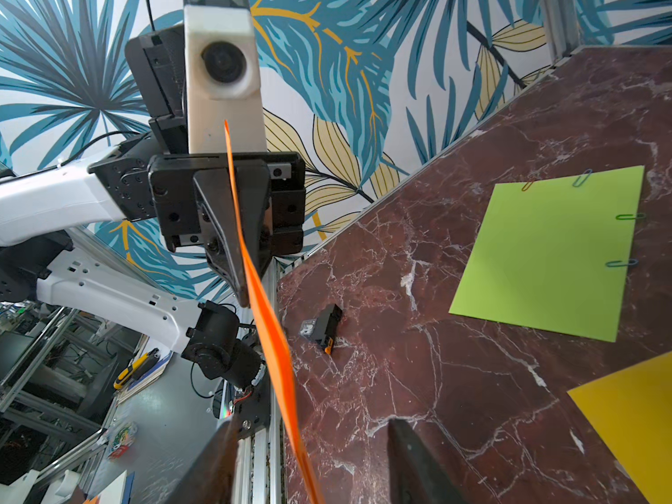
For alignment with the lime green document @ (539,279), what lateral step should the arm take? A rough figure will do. 25 cm right
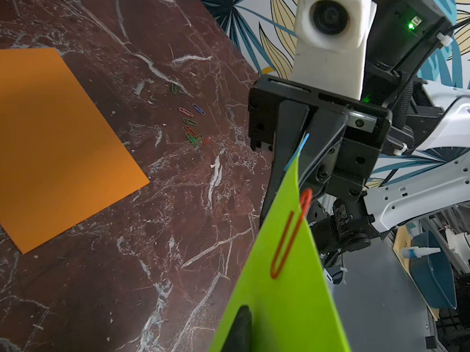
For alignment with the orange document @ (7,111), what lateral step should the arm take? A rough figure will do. 29 cm left
